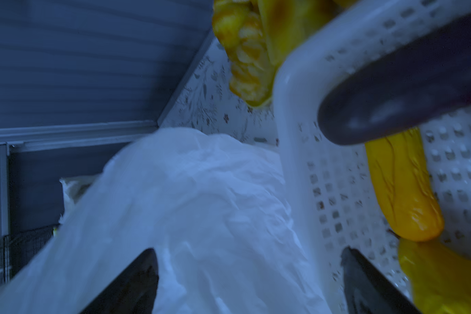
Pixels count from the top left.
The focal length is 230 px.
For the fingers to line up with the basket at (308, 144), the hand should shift 5 cm right.
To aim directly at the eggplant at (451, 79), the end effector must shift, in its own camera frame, up.
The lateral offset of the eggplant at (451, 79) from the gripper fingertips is 12 cm right.
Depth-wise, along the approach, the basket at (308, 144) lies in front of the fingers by 11 cm.
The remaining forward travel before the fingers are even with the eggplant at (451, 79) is 7 cm.
